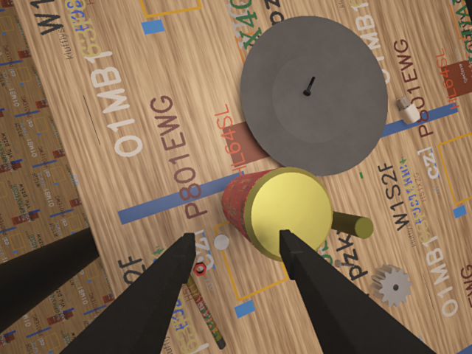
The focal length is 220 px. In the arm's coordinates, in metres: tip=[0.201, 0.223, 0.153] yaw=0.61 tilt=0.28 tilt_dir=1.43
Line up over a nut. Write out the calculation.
Nut: pixel (202, 271)
Going straight down, the gripper lands at: (213, 211)
Offset right in the image ≈ -0.013 m
Offset up in the image ≈ -0.066 m
Image right, in the arm's axes = (cos(yaw), sin(yaw)) = (cos(0.61), sin(0.61)) = (0.820, 0.573)
Image up, in the arm's axes = (-sin(yaw), cos(yaw)) = (-0.573, 0.820)
Move = offset right × image right + offset up × image up = -0.013 × (0.820, 0.573) + (-0.066) × (-0.573, 0.820) = (0.027, -0.062) m
New position = tip + move = (0.201, 0.223) + (0.027, -0.062) = (0.228, 0.161) m
Length of the move = √(0.027² + (-0.062)²) = 0.068 m
Lined up already (within 0.02 m)? 0.068 ≥ 0.02, so no
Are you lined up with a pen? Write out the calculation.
Pen: pixel (206, 313)
Going straight down, the gripper lands at: (213, 211)
Offset right in the image ≈ -0.011 m
Offset up in the image ≈ -0.110 m
Image right, in the arm's axes = (cos(yaw), sin(yaw)) = (cos(0.61), sin(0.61)) = (0.820, 0.573)
Image up, in the arm's axes = (-sin(yaw), cos(yaw)) = (-0.573, 0.820)
Move = offset right × image right + offset up × image up = -0.011 × (0.820, 0.573) + (-0.110) × (-0.573, 0.820) = (0.054, -0.097) m
New position = tip + move = (0.201, 0.223) + (0.054, -0.097) = (0.255, 0.126) m
Length of the move = √(0.054² + (-0.097)²) = 0.111 m
Lined up (within 0.02 m)? 0.111 ≥ 0.02, so no
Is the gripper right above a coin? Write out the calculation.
Coin: pixel (221, 242)
Going straight down, the gripper lands at: (213, 211)
Offset right in the image ≈ 0.009 m
Offset up in the image ≈ -0.036 m
Image right, in the arm's axes = (cos(yaw), sin(yaw)) = (cos(0.61), sin(0.61)) = (0.820, 0.573)
Image up, in the arm's axes = (-sin(yaw), cos(yaw)) = (-0.573, 0.820)
Move = offset right × image right + offset up × image up = 0.009 × (0.820, 0.573) + (-0.036) × (-0.573, 0.820) = (0.028, -0.024) m
New position = tip + move = (0.201, 0.223) + (0.028, -0.024) = (0.229, 0.199) m
Length of the move = √(0.028² + (-0.024)²) = 0.037 m
Lined up (within 0.02 m)? 0.037 ≥ 0.02, so no
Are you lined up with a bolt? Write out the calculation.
Bolt: pixel (339, 264)
Going straight down, the gripper lands at: (213, 211)
Offset right in the image ≈ 0.157 m
Offset up in the image ≈ -0.073 m
Image right, in the arm's axes = (cos(yaw), sin(yaw)) = (cos(0.61), sin(0.61)) = (0.820, 0.573)
Image up, in the arm's axes = (-sin(yaw), cos(yaw)) = (-0.573, 0.820)
Move = offset right × image right + offset up × image up = 0.157 × (0.820, 0.573) + (-0.073) × (-0.573, 0.820) = (0.171, 0.030) m
New position = tip + move = (0.201, 0.223) + (0.171, 0.030) = (0.372, 0.253) m
Length of the move = √(0.171² + 0.030²) = 0.174 m
Lined up (within 0.02 m)? 0.174 ≥ 0.02, so no
